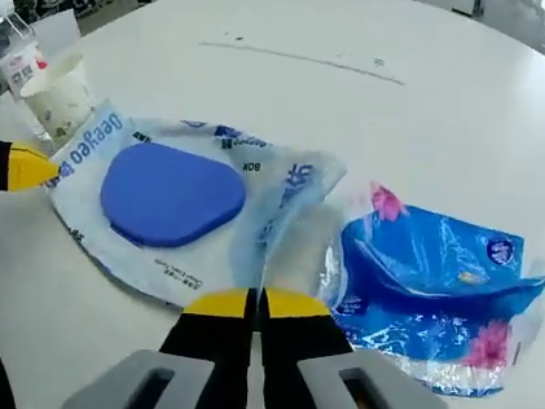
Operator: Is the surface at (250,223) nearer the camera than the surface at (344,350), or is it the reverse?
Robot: the surface at (344,350)
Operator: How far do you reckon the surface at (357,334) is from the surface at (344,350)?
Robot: 5.7 centimetres
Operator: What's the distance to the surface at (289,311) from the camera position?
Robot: 9.4 centimetres
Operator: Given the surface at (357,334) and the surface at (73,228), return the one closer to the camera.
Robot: the surface at (357,334)
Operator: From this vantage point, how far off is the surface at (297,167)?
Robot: 15.2 centimetres
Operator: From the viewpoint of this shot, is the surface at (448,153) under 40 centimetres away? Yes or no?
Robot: yes
